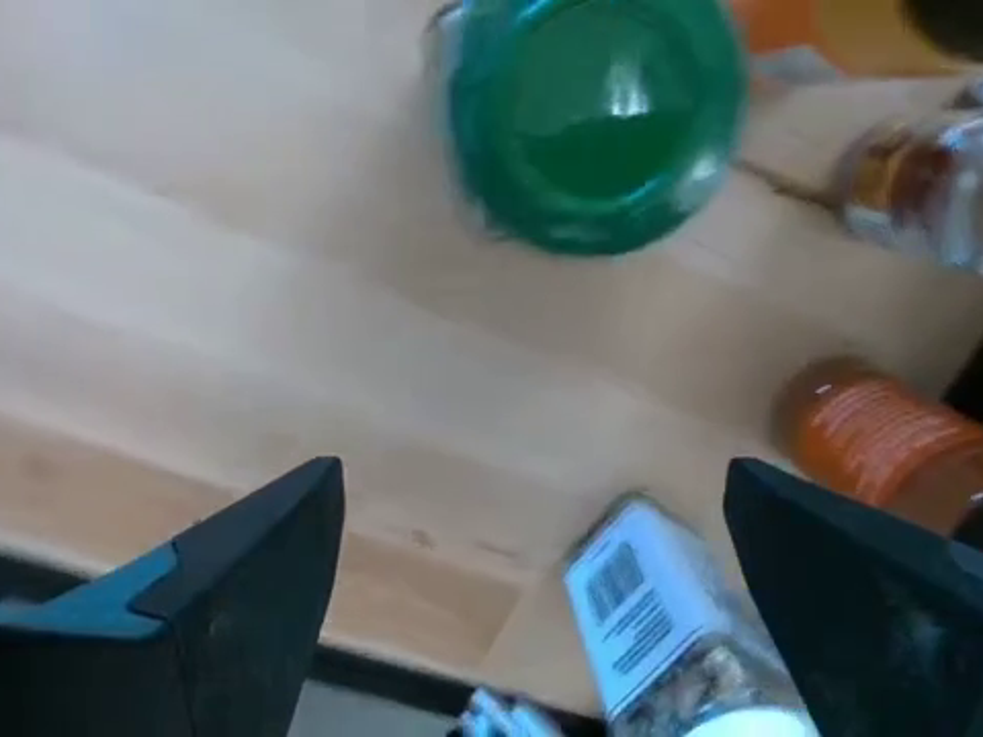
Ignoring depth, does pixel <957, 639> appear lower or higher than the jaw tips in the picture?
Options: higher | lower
lower
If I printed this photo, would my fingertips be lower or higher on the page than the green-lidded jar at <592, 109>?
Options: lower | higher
lower
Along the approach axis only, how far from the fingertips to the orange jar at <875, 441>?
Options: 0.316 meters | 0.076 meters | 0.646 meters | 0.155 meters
0.076 meters
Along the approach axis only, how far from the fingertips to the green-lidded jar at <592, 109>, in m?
0.016 meters
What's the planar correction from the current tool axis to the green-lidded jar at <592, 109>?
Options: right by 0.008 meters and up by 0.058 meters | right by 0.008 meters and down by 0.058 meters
right by 0.008 meters and up by 0.058 meters
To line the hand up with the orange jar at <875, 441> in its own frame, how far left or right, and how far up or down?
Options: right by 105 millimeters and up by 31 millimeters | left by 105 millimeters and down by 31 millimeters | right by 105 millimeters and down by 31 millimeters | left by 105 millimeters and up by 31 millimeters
right by 105 millimeters and down by 31 millimeters
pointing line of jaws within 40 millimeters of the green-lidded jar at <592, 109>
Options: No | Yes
No
